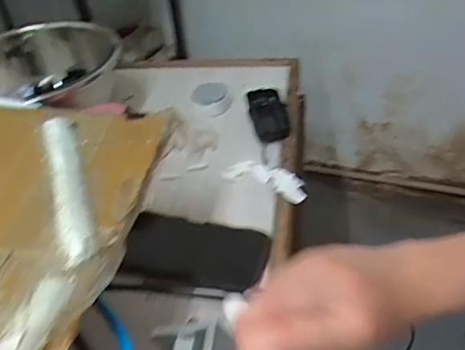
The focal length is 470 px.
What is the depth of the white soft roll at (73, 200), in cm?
38.2
